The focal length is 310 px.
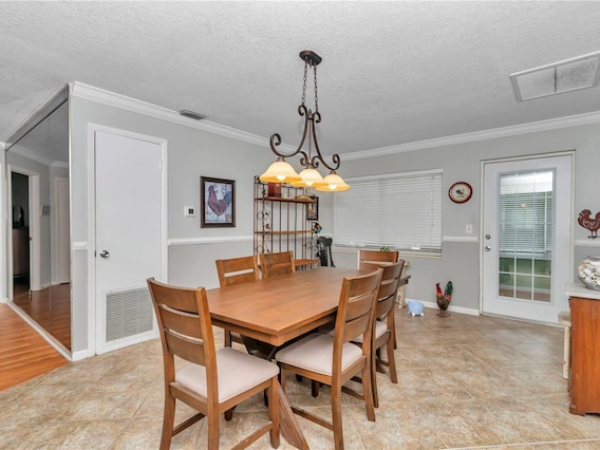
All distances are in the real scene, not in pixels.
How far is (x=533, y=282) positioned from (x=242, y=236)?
364 centimetres

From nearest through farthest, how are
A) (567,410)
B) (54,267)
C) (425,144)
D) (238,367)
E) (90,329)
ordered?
(238,367) < (567,410) < (90,329) < (54,267) < (425,144)

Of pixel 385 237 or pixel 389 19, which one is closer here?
pixel 389 19

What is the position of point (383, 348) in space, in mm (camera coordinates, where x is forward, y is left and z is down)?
(3041, -820, 1200)

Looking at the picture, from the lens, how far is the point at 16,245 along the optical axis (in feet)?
14.9

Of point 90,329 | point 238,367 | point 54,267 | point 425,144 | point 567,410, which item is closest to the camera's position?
point 238,367

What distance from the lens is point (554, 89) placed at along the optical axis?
267 cm

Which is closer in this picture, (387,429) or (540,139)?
(387,429)

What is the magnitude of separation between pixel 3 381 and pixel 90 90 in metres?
2.43

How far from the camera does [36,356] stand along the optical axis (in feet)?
9.49

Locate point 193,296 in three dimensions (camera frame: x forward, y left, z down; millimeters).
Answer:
(1317, 443, 298)

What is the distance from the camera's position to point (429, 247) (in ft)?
14.8

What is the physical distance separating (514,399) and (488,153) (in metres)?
2.96

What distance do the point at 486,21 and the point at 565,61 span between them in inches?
36.7

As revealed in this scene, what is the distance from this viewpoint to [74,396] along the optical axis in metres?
2.21

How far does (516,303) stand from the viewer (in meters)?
3.82

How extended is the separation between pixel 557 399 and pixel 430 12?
2627 mm

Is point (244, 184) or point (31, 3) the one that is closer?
point (31, 3)

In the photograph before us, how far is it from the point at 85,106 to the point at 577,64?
12.9ft

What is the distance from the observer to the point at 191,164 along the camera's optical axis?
11.8ft

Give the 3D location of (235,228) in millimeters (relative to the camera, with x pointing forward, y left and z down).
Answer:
(4074, 840, 47)

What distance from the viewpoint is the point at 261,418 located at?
194 cm

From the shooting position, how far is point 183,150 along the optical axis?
3515mm
